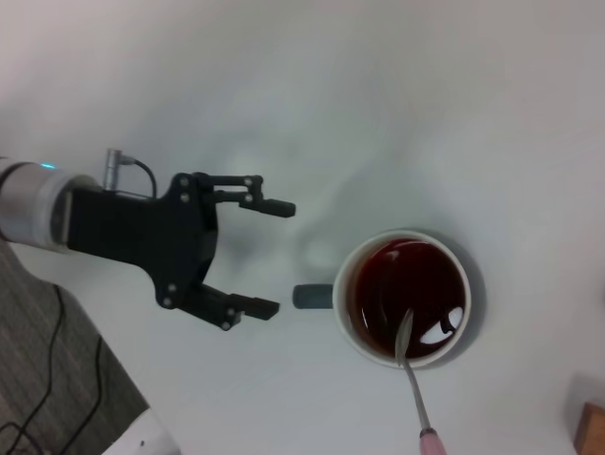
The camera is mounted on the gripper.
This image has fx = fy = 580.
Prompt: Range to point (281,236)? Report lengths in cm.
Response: about 44.5 centimetres

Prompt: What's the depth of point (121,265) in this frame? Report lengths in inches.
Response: about 19.2 inches

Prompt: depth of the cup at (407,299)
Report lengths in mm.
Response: about 387 millimetres

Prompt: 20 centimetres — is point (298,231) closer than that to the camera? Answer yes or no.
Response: no

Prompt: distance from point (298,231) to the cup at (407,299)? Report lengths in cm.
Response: about 10.2 centimetres

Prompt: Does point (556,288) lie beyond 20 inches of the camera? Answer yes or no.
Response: no

